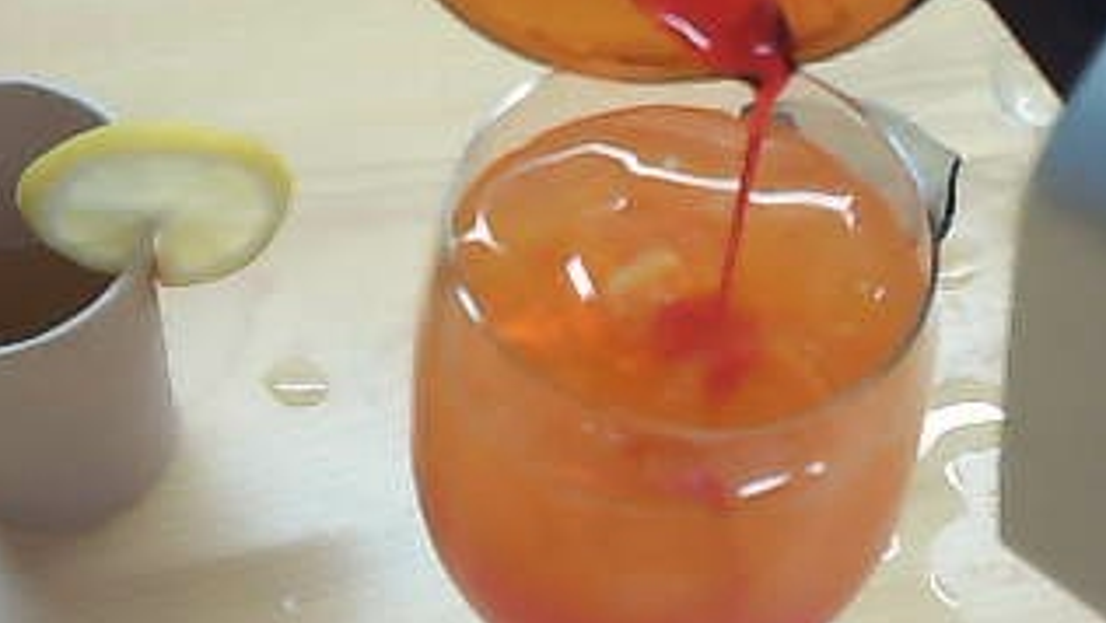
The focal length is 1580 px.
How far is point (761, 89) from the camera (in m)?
0.177
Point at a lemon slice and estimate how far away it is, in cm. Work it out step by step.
Location: (155, 194)
Opposite edges: (18, 194), (287, 212)
Span in the image = √((287 - 18)² + (212 - 194)²) = 270 px
Physical span ≈ 5.3 cm
Depth = focal length × physical span / span in the image = 1580 × 5.3 / 270 = 31.0 cm
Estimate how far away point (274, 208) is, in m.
0.336
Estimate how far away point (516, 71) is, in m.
0.495
